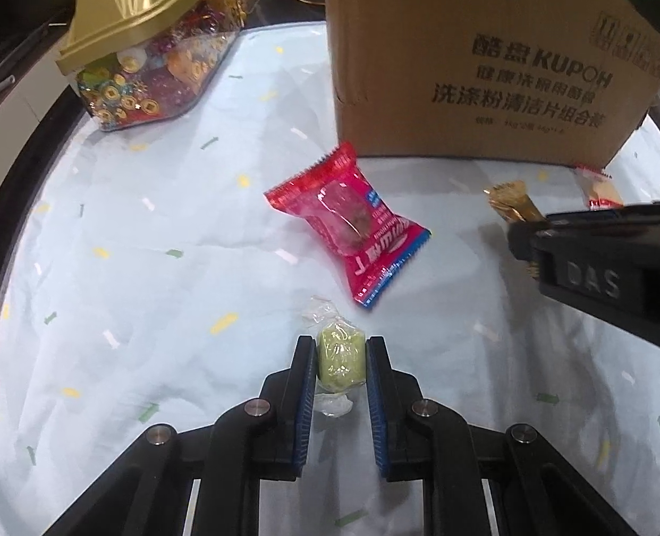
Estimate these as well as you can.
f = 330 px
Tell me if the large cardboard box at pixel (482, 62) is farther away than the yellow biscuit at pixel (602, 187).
no

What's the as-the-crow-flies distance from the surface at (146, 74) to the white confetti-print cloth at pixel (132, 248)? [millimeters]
I'd say 145 mm.

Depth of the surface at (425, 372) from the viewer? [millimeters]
Maybe 144 mm.

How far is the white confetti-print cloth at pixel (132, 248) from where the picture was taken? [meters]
I'd say 0.18 m.

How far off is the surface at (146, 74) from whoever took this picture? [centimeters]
I'd estimate 20 cm.

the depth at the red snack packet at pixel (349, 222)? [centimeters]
Around 15 cm.

